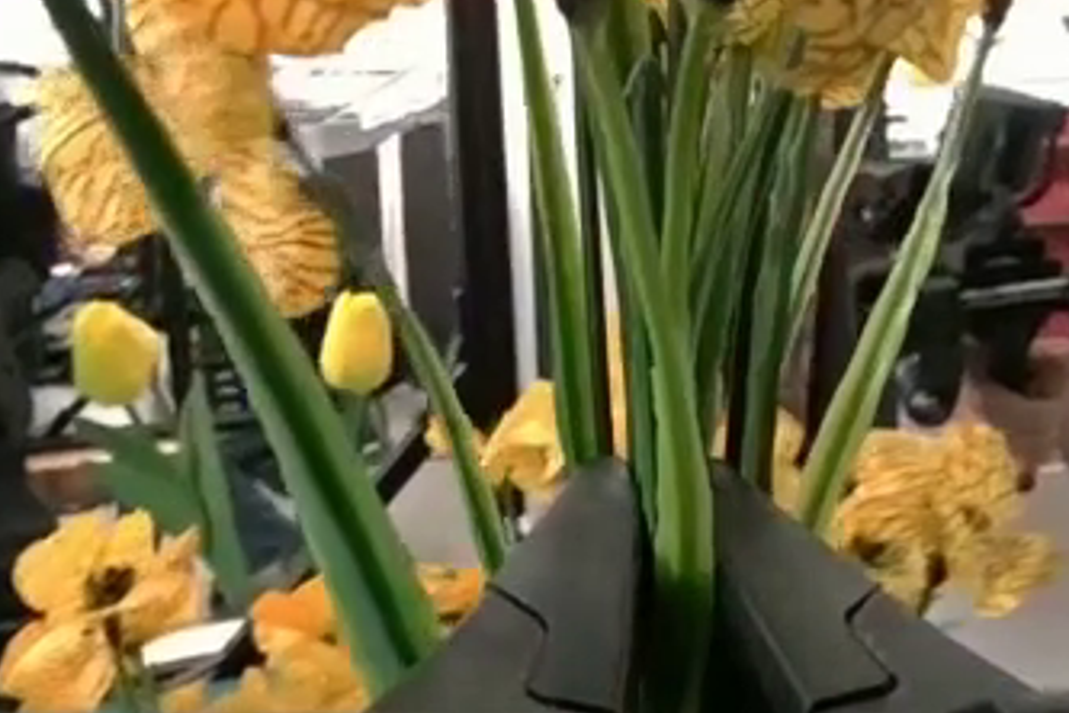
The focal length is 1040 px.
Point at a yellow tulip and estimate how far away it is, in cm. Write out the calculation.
Location: (117, 345)
Edges: (117, 306), (117, 406)
Span in the image = 406 − 306 = 100 px
Physical span ≈ 4.7 cm
Depth = focal length × physical span / span in the image = 1040 × 4.7 / 100 = 48.9 cm
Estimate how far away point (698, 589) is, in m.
0.083
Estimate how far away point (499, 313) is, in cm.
82.3
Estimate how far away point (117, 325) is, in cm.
49.5
